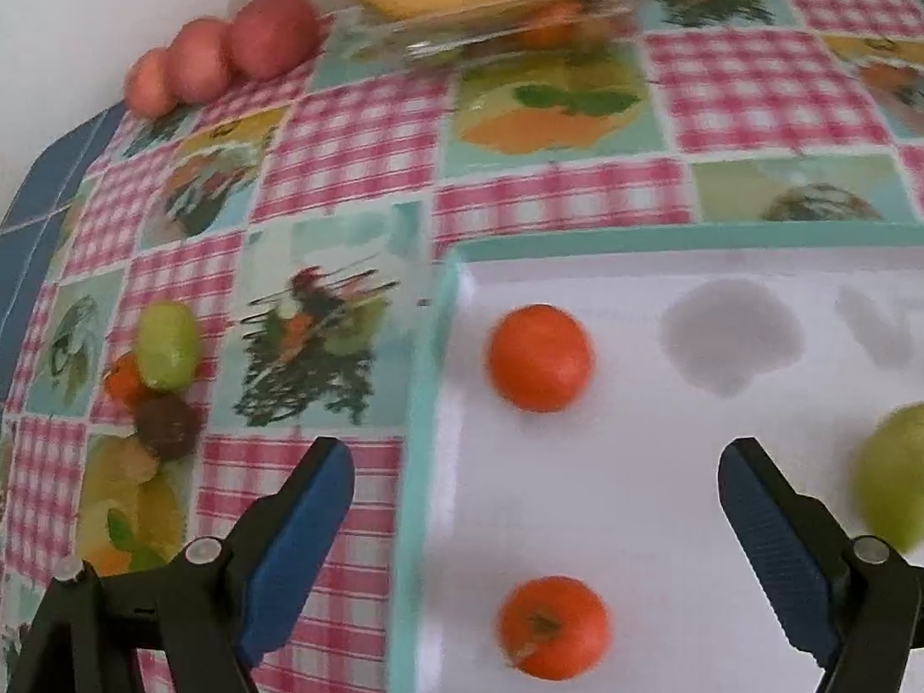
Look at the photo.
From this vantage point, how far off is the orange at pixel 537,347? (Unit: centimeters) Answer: About 17.6 cm.
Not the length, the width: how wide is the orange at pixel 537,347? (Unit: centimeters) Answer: About 3.7 cm.
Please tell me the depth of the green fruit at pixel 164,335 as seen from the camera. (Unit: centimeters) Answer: About 21.5 cm.
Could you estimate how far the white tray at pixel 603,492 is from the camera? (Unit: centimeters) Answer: About 17.8 cm.
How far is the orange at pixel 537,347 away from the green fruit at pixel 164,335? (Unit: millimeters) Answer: About 191 mm.
